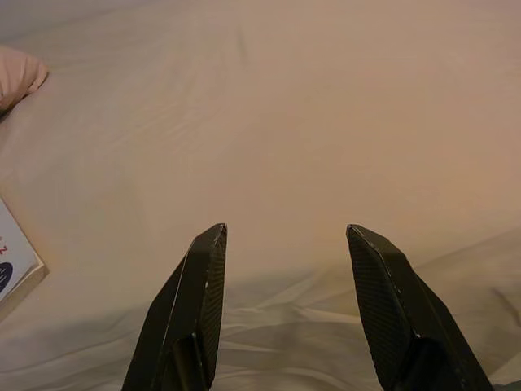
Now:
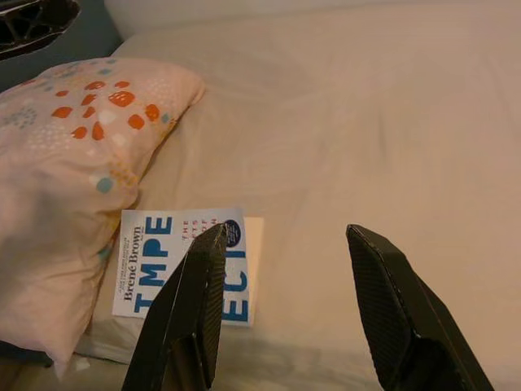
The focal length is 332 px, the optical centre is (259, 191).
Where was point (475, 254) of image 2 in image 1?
[362, 121]
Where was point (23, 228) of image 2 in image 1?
out of view
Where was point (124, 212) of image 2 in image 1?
out of view
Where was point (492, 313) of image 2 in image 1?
[399, 172]
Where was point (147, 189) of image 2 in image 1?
out of view
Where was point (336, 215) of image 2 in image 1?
[183, 133]
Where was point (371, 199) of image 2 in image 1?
[228, 106]
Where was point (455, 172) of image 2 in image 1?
[323, 61]
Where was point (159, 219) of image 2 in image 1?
out of view
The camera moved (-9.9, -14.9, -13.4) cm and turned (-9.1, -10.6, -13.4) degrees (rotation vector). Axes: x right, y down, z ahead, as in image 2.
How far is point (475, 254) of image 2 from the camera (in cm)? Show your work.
In image 1: (362, 121)
Lens distortion: small
With the camera's turn undone = (362, 121) rotated by (9.1, 10.6, 13.4) degrees = (463, 93)
Disparity in y = 93 - 254 = -161 px
Pixels from centre = 93 - 191 = -98 px
Depth = (focal length * move down - pixels from centre * move ahead) / disparity = (332 * (-14.9) - (-98) * (-13.4)) / (-161) = (-4946.8 - 1313.2) / (-161) = -6260 / (-161) = 38.9 cm
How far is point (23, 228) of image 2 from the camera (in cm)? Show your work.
In image 1: out of view, so can't triangulate
Depth ≈ 42.2 cm
